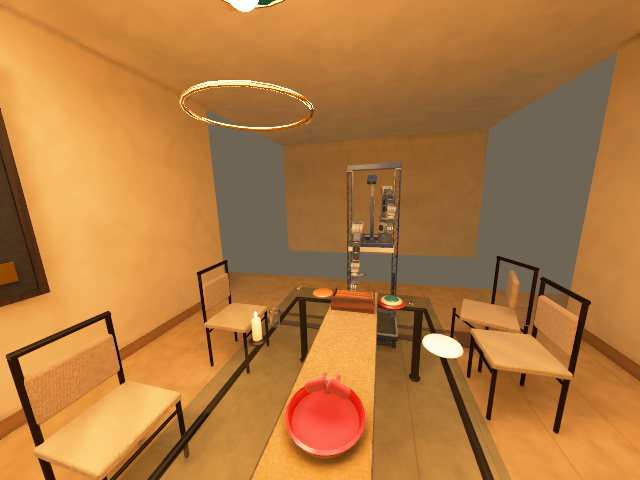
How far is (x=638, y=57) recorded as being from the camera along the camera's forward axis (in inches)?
81.47

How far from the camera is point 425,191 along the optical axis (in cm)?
573.5

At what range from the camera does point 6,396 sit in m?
1.663

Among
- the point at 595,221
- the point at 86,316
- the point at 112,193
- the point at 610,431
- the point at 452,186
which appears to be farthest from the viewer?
the point at 452,186

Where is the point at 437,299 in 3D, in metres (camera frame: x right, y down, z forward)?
(1.826, 0.925, 3.570)

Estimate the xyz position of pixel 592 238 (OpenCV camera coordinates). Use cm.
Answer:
(293.3, -1.6, 247.2)

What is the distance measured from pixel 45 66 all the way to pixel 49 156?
0.699m

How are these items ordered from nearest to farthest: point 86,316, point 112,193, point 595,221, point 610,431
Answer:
point 610,431 → point 86,316 → point 112,193 → point 595,221

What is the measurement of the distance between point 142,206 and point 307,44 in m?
2.400

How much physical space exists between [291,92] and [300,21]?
6.103 feet

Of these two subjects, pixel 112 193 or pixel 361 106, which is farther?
pixel 361 106

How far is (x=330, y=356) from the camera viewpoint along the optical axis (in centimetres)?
124.6

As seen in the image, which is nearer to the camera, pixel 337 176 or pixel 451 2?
pixel 451 2

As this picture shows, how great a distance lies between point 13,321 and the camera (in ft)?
5.534

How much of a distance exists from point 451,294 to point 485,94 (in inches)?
119.02

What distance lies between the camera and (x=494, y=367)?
5.152 ft

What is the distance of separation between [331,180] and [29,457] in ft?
19.932

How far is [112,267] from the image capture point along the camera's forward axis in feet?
7.559

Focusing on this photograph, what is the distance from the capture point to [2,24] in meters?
1.605

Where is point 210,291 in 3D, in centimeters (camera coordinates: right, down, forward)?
(-105.2, 49.5, 220.7)

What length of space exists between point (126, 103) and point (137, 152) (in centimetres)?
48.0

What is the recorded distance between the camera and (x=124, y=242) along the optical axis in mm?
2406

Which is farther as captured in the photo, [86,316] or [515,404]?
[86,316]
